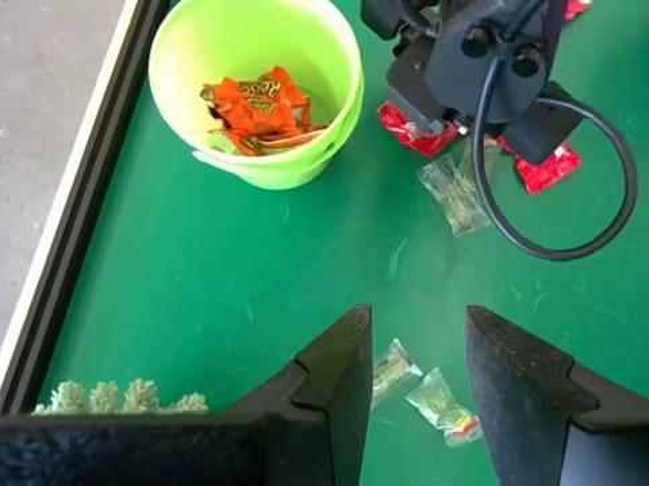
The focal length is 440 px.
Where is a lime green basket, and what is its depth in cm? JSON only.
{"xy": [222, 38], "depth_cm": 34.8}
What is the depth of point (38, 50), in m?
1.261
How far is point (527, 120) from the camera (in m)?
0.307
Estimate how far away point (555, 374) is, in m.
0.070
